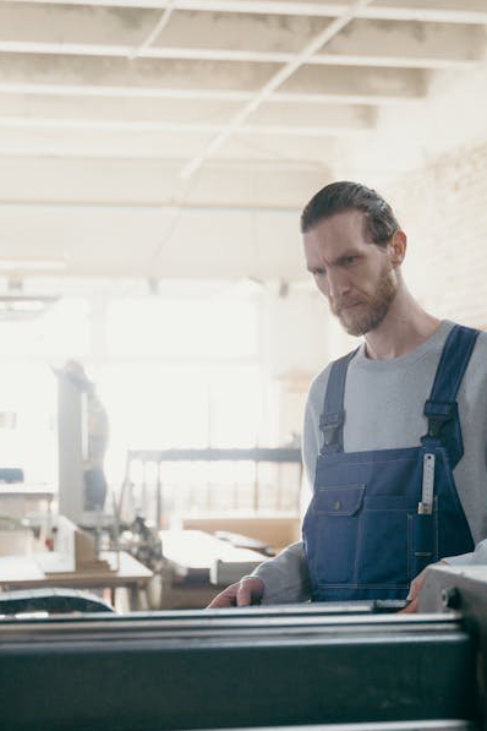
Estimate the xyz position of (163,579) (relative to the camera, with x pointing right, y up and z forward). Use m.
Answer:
(-0.38, -1.03, 6.60)

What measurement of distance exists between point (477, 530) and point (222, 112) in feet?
29.9

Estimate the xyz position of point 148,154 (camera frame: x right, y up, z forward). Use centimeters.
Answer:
(-84, 186, 1228)

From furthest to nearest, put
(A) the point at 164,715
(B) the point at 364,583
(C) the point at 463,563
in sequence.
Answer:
(B) the point at 364,583
(C) the point at 463,563
(A) the point at 164,715

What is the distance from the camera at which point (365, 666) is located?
1402 mm

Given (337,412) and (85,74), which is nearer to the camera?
(337,412)

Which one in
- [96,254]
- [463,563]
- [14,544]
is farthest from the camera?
[96,254]

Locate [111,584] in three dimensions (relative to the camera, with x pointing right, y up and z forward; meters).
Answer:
(-0.52, -0.87, 5.48)

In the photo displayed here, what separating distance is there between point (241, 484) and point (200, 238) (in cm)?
401

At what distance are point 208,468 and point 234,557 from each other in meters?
9.89

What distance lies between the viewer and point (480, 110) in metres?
9.91

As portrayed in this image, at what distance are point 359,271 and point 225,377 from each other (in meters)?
14.5

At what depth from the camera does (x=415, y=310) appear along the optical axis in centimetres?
257

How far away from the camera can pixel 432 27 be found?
9.40m

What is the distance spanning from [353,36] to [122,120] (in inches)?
97.1

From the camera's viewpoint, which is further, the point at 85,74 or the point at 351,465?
the point at 85,74

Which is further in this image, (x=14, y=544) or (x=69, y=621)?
(x=14, y=544)

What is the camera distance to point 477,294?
10186 mm

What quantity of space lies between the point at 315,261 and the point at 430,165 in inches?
342

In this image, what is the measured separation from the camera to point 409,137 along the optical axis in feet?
36.7

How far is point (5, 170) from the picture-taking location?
41.6ft

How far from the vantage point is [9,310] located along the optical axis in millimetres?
10909

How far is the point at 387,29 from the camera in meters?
9.25
